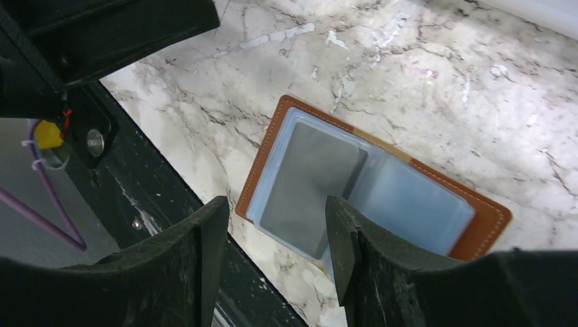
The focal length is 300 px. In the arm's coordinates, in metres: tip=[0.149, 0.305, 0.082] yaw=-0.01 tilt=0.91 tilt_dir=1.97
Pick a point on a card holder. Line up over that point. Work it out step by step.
Card holder: pixel (322, 159)
Going straight down, the gripper lands at: (320, 186)
Gap right in the image ≈ 0.002 m
Gap up in the image ≈ 0.018 m
Image right, in the arm's axes = (cos(yaw), sin(yaw)) = (cos(-0.01), sin(-0.01)) = (1.000, -0.010)
Image up, in the arm's axes = (-sin(yaw), cos(yaw)) = (0.010, 1.000)
Move = gap right × image right + gap up × image up = 0.002 × (1.000, -0.010) + 0.018 × (0.010, 1.000) = (0.002, 0.018) m
New position = tip + move = (0.149, 0.305) + (0.002, 0.018) = (0.151, 0.323) m
Distance to move = √(0.002² + 0.018²) = 0.018 m
Lined up already (within 0.02 m)? 0.018 < 0.02, so yes
